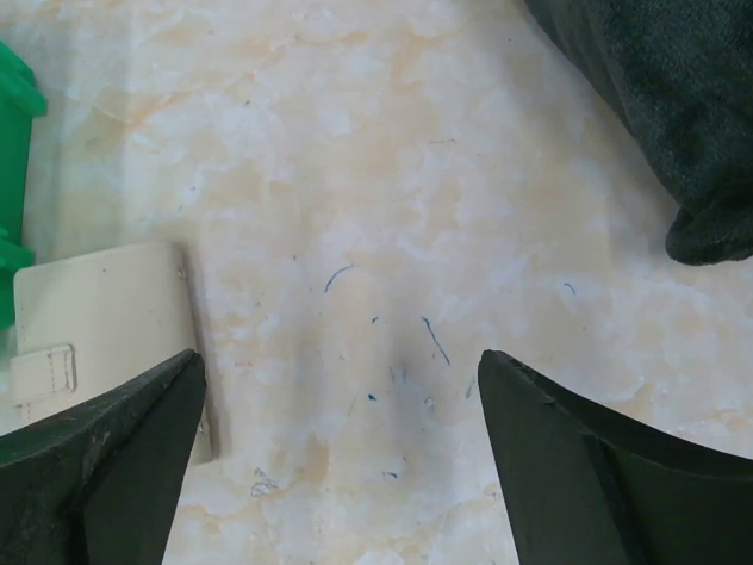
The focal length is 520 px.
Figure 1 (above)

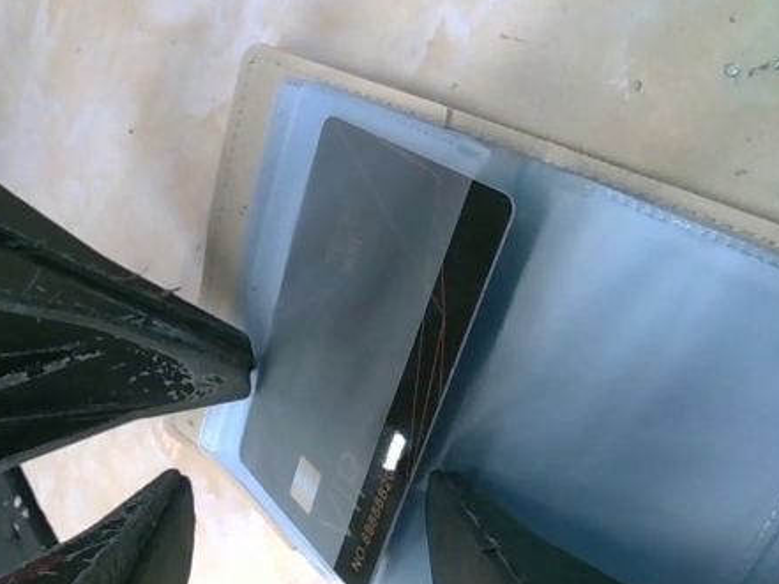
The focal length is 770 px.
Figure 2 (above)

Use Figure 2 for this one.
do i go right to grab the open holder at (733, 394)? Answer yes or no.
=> Yes.
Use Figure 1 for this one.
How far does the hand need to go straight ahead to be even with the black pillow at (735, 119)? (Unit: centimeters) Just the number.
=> 8.0
